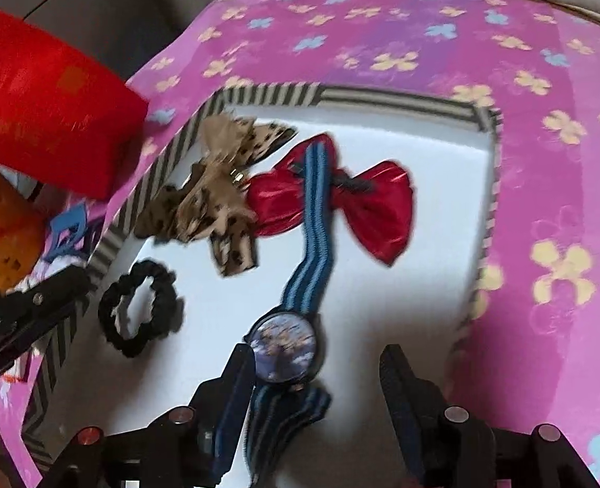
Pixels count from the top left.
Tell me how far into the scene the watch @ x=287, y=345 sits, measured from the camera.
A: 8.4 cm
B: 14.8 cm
B: 14.8 cm

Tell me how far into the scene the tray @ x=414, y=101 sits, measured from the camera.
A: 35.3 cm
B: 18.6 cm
B: 18.6 cm

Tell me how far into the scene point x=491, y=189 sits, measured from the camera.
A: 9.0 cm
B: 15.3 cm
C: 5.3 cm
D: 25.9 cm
B: 15.3 cm

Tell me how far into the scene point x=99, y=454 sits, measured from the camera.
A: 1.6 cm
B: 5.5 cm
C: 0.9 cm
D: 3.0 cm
B: 5.5 cm

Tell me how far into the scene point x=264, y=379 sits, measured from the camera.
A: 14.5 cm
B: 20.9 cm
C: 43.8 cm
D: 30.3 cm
A: 14.5 cm

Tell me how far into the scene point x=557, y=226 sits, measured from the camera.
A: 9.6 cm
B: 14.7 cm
B: 14.7 cm

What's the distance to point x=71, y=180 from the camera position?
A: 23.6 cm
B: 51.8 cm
A: 23.6 cm

